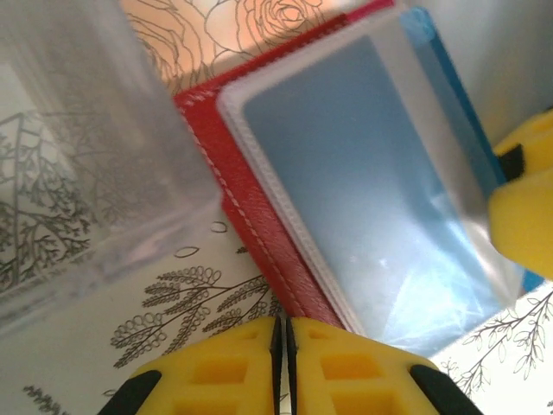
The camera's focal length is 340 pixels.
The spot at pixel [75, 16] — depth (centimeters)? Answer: Its depth is about 8.1cm.
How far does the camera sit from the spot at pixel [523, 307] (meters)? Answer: Its depth is about 0.120m.
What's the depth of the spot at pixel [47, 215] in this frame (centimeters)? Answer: Approximately 8.0cm.
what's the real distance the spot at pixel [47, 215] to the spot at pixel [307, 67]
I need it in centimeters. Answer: Approximately 7.3cm.
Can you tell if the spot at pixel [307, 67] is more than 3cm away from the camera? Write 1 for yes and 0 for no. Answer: 1
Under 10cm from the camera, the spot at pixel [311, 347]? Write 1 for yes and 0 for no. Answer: 1
